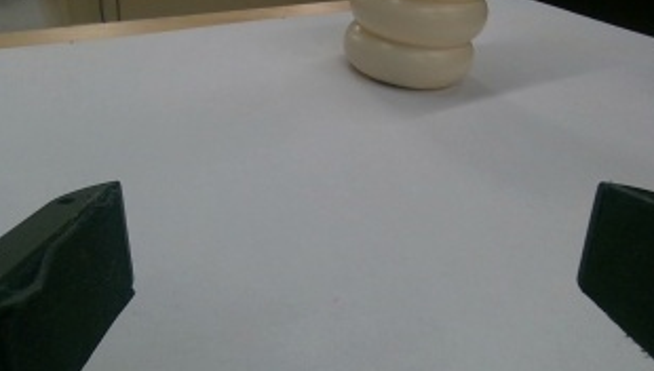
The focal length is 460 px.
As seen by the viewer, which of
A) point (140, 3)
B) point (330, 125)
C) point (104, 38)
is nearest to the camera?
point (330, 125)

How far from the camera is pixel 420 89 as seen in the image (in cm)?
35.6

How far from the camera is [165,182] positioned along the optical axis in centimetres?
22.7

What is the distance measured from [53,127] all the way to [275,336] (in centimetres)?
18.8

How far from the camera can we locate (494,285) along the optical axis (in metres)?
0.20

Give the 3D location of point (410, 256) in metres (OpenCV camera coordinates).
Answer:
(0.037, 0.032, 0.206)

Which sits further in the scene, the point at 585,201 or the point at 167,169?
the point at 585,201

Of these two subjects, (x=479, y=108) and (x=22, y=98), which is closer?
(x=22, y=98)

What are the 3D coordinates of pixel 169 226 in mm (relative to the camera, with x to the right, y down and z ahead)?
(-71, 18, 203)

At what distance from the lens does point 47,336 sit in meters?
0.06

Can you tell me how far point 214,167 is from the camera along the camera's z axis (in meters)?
0.24

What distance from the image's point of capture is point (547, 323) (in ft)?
0.61

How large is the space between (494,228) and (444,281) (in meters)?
0.05

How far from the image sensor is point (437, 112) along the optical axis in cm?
32.9

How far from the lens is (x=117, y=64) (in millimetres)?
333

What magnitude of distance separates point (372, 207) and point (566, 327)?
98mm

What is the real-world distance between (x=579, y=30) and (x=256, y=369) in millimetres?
553

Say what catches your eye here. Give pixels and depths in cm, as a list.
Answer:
- cup [418, 17]: 32.2 cm
